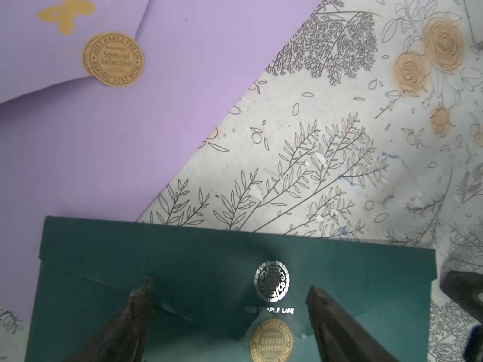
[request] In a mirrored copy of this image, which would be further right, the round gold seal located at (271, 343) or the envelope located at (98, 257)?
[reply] The envelope.
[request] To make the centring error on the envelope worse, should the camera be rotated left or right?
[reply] Right.
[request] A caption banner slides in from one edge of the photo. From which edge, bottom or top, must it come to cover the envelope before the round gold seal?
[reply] Top.
